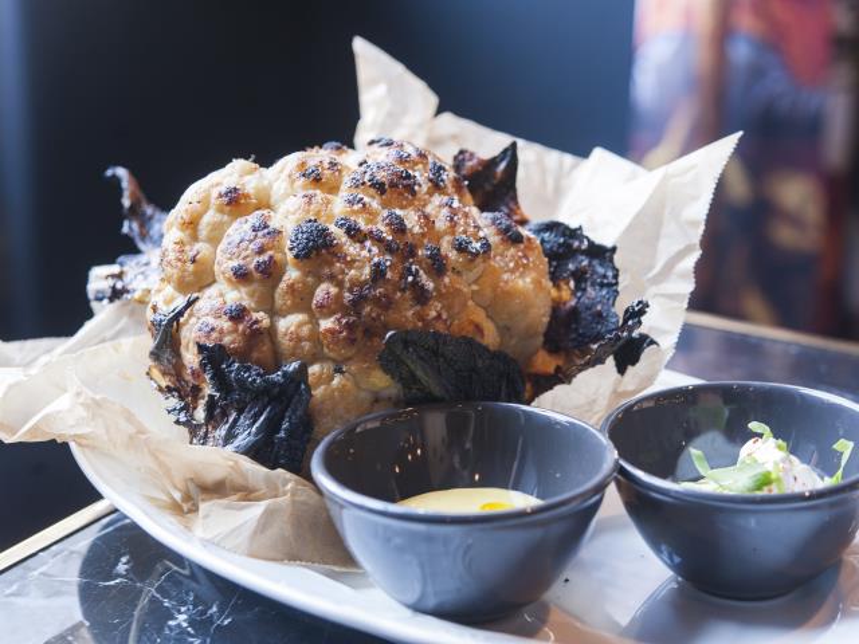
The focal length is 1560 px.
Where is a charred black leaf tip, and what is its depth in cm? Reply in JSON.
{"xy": [450, 368], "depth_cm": 56.6}
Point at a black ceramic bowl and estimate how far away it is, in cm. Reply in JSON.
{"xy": [465, 542], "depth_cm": 48.5}
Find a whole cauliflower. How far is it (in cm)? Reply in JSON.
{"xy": [342, 271], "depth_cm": 56.6}
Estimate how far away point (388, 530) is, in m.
0.491
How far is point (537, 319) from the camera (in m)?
0.610
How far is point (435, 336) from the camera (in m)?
0.561
